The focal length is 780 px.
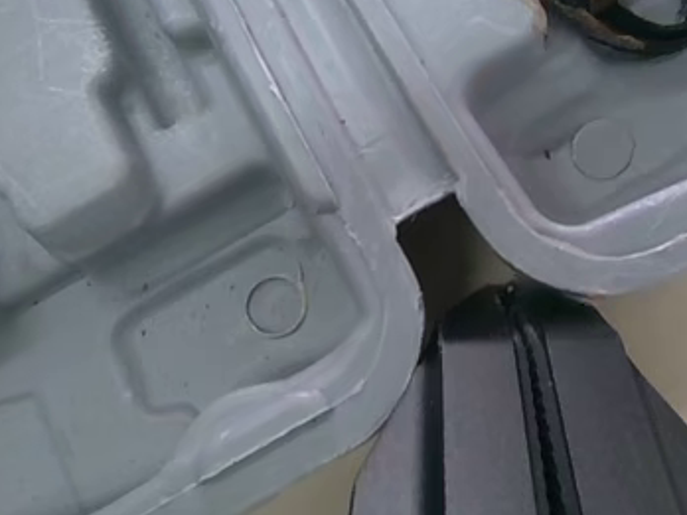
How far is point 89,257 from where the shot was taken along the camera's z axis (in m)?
0.10

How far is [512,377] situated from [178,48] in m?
0.06

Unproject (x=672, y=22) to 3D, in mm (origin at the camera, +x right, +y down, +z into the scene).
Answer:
(43, -31, 96)

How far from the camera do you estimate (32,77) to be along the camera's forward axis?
108 mm

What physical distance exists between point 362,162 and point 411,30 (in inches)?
0.75

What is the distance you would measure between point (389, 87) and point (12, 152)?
2.00 inches

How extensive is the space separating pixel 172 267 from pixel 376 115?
0.113 ft

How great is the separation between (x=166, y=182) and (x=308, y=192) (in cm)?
2.3

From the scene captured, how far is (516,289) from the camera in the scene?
9.0 cm

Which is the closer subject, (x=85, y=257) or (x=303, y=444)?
(x=303, y=444)

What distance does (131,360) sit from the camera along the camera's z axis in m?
0.11

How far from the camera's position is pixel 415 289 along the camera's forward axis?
0.274ft

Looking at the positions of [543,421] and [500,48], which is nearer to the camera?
[543,421]

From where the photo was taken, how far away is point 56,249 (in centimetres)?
10.4

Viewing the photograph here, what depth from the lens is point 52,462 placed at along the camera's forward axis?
107mm

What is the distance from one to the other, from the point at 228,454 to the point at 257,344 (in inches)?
0.82

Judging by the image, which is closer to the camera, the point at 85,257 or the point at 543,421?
the point at 543,421

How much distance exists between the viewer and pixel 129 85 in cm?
10.6

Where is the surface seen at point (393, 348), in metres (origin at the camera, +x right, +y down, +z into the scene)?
(0.005, 0.009, 0.082)

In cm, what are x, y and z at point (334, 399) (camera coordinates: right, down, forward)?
(-0.1, 1.5, 8.2)

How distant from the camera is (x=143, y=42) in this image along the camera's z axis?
0.11 metres
